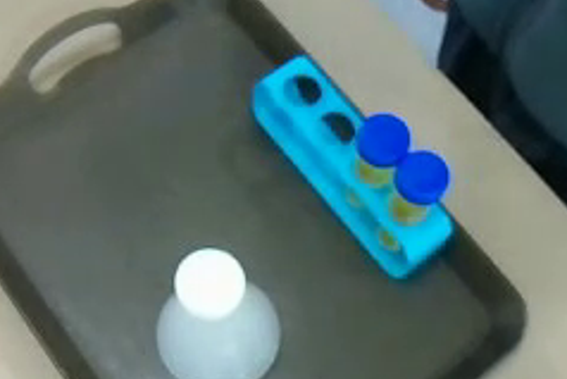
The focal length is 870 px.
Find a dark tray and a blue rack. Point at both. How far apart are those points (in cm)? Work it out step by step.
Dark tray: pixel (89, 182), depth ≈ 63.0 cm
Blue rack: pixel (301, 110), depth ≈ 60.3 cm
Gap in the image plane ≈ 16.7 cm
Depth gap = 63.0 − 60.3 = 2.7 cm
Distance = √(gap in the image plane² + depth gap²) = √(16.7² + 2.7²) = 16.9 cm
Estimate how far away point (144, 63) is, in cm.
67.2
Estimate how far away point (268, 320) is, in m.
0.578
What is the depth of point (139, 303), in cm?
59.9
